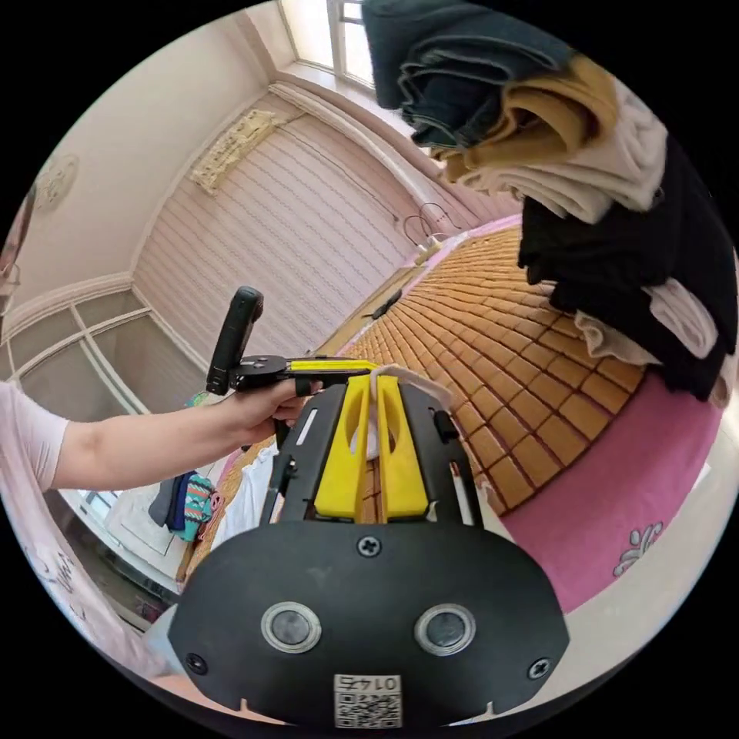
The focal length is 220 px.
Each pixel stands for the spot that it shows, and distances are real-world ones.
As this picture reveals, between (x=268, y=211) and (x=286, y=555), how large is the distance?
7.472 ft

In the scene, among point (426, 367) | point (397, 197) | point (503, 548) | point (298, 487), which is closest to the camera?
point (503, 548)

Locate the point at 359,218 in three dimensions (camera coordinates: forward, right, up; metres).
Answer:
(1.616, -0.070, 1.381)

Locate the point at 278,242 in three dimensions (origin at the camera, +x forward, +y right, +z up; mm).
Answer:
(1655, -811, 1201)

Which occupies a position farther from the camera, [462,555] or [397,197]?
[397,197]

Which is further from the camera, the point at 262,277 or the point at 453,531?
the point at 262,277

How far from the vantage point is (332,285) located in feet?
6.250

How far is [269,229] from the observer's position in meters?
1.581

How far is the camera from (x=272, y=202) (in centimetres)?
146.3

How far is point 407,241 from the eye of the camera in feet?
5.705

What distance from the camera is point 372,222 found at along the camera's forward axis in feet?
5.377

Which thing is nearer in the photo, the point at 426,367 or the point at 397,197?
the point at 426,367

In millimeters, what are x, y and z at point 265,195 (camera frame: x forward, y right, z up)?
(1421, -915, 1613)

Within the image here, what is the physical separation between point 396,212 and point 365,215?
276 mm

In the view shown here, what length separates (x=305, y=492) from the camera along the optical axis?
0.201 ft

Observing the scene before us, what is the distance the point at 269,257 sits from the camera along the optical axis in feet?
5.615

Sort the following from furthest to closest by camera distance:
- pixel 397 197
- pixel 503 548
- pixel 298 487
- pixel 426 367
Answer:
pixel 397 197, pixel 426 367, pixel 298 487, pixel 503 548

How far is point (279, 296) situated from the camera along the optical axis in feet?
6.252

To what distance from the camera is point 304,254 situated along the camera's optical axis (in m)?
1.738

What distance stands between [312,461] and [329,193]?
216.1cm

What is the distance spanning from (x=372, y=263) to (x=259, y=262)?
3.483ft

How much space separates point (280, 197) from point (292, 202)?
0.135m

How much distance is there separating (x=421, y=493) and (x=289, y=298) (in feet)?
7.075
